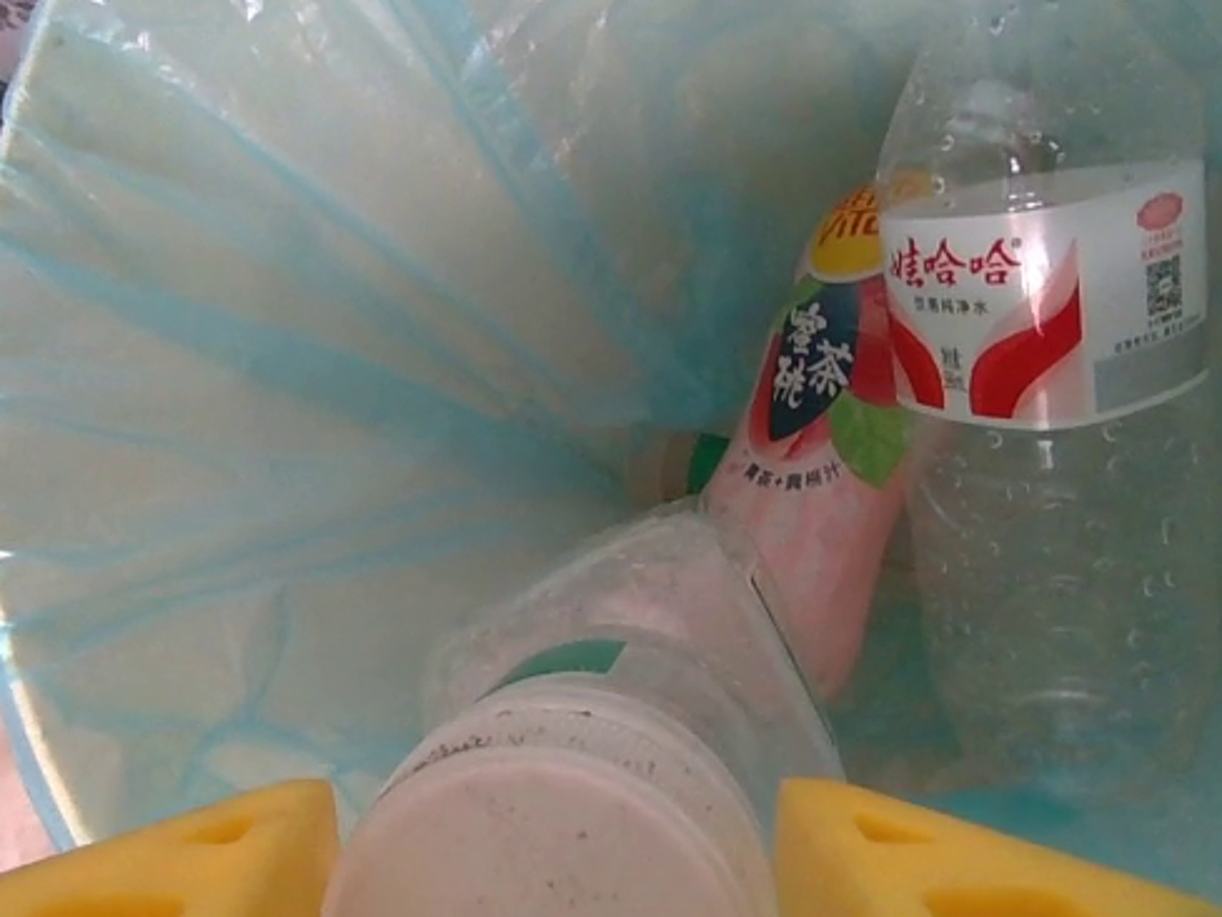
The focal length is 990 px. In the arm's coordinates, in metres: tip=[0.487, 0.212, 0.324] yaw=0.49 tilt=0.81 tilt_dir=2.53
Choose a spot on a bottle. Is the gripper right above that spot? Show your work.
Bottle: at (547, 880)
Going straight down, the gripper lands at: (558, 826)
Error right in the picture ≈ 0.007 m
Error up in the picture ≈ -0.002 m
Picture right, in the arm's axes = (cos(yaw), sin(yaw)) = (cos(0.49), sin(0.49)) = (0.882, 0.471)
Picture up, in the arm's axes = (-sin(yaw), cos(yaw)) = (-0.471, 0.882)
Move = error right × picture right + error up × picture up = 0.007 × (0.882, 0.471) + (-0.002) × (-0.471, 0.882) = (0.007, 0.002) m
New position = tip + move = (0.487, 0.212) + (0.007, 0.002) = (0.494, 0.214) m
Length of the move = √(0.007² + 0.002²) = 0.007 m
Lined up (within 0.02 m)? 0.007 < 0.02, so yes
